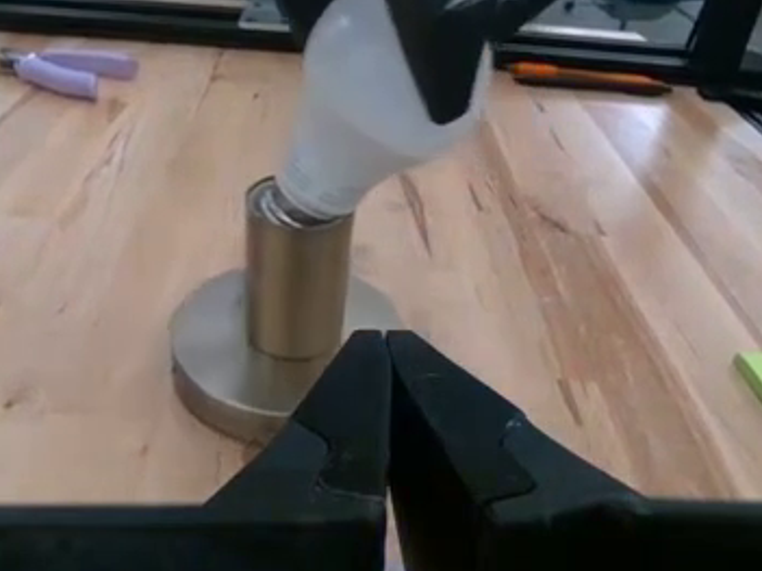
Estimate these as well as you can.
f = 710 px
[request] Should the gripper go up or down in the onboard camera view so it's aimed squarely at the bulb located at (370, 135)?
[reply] I'd say up.
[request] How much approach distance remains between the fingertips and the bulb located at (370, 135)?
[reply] Looks like 4.3 inches.
